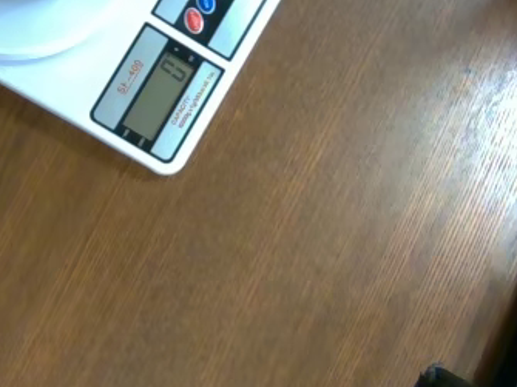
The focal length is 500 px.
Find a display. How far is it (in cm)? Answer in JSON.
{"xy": [162, 88], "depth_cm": 29.9}
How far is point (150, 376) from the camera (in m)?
0.300
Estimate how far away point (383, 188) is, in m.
0.311
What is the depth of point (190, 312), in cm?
30.4
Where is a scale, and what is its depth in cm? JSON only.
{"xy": [114, 28], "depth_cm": 29.7}
